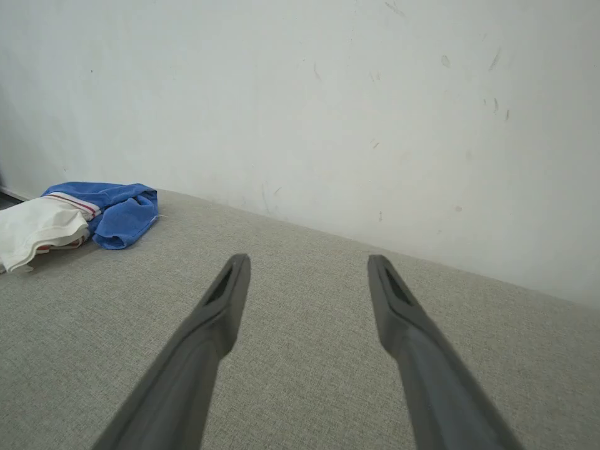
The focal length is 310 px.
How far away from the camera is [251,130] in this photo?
0.623m

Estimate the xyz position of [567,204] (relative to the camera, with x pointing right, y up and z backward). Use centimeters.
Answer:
(37.3, 2.8, -40.9)

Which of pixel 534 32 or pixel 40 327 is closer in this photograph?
pixel 40 327

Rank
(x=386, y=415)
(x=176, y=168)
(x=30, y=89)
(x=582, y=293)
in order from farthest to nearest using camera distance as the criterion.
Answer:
(x=30, y=89) > (x=176, y=168) > (x=582, y=293) > (x=386, y=415)

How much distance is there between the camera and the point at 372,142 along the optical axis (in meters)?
0.513

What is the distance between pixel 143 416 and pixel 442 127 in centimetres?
49.4

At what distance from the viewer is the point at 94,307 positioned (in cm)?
30.6

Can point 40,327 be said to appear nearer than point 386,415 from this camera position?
No

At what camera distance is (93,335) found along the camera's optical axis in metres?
0.276

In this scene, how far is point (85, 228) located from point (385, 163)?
1.474ft

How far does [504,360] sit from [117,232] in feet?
1.486

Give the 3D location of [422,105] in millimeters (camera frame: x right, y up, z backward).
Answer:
(182, 177, -452)

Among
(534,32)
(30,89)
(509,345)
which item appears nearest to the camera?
(509,345)

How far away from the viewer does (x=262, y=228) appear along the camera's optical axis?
1.566ft

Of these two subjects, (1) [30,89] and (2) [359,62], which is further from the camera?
(1) [30,89]

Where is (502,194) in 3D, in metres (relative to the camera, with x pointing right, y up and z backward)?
(0.302, 0.045, -0.446)

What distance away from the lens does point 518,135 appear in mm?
406

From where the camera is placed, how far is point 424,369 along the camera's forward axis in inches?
2.55

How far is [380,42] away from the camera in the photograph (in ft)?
1.458

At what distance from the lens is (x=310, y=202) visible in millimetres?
626

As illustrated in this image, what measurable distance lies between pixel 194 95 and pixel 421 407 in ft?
2.351

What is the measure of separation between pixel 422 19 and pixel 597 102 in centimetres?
24.2

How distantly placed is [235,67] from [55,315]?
1.611 ft
